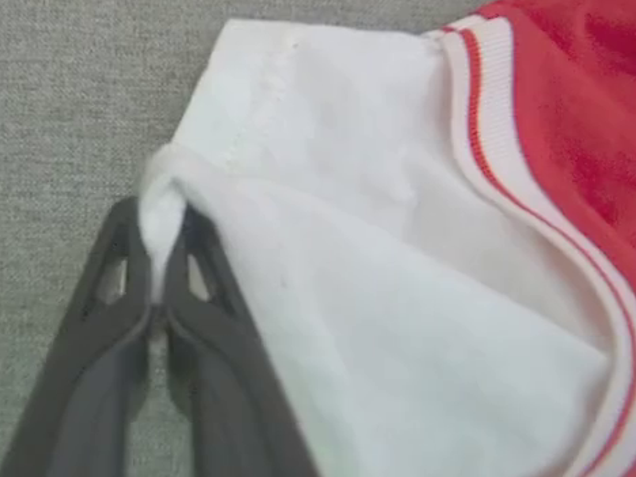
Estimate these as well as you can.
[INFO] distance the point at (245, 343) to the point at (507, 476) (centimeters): 8.8
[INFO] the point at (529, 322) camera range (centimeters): 14.6
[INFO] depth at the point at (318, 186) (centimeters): 15.3
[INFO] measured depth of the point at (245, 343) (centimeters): 7.6
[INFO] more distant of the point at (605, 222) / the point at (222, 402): point at (605, 222)
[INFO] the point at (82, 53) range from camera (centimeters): 14.6
